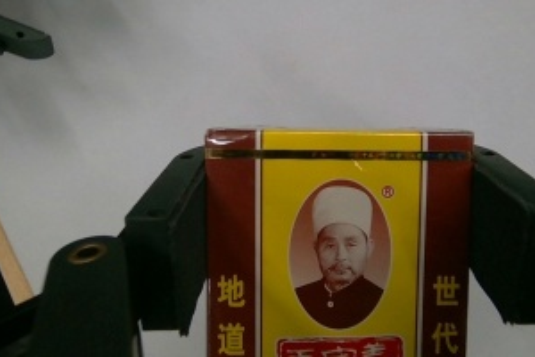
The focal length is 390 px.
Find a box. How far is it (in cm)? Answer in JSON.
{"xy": [339, 204], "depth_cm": 7.3}
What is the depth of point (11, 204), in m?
0.21
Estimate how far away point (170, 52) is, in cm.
24.8
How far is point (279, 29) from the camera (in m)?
0.26
